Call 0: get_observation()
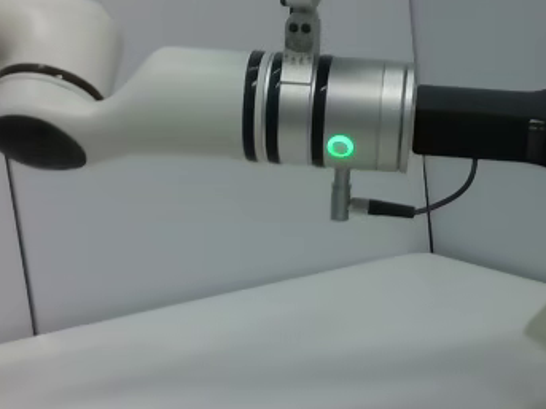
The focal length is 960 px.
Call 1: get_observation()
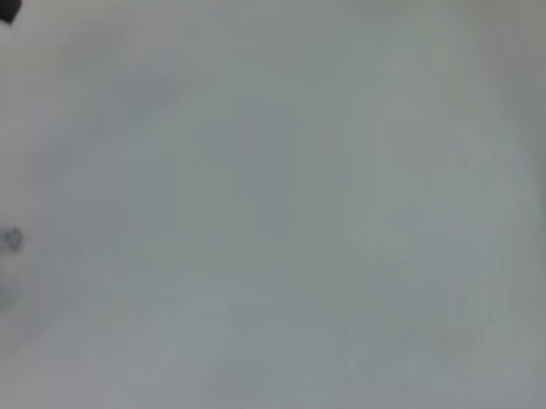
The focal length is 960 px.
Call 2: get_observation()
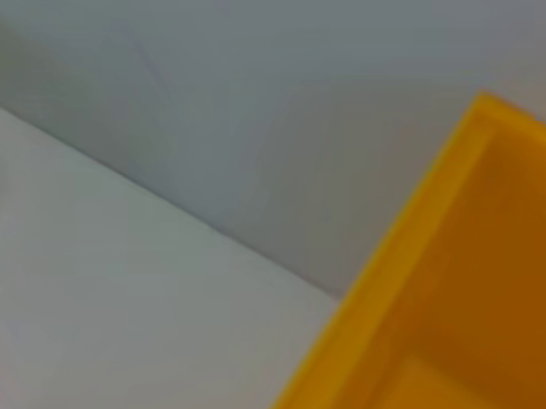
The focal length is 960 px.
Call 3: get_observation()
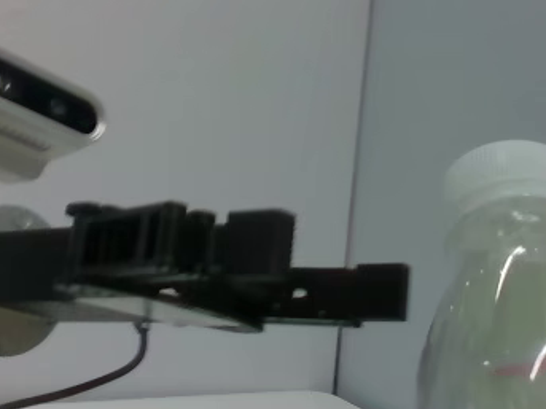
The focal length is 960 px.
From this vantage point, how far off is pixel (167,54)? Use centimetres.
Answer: 86.9
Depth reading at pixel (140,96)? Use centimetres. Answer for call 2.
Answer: 35.4
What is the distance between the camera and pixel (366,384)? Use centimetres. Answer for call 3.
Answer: 92.2
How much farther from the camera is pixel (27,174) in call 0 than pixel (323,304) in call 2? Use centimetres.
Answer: 48.2
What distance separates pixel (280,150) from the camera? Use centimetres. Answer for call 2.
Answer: 33.5
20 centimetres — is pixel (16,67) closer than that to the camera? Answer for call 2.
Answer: no
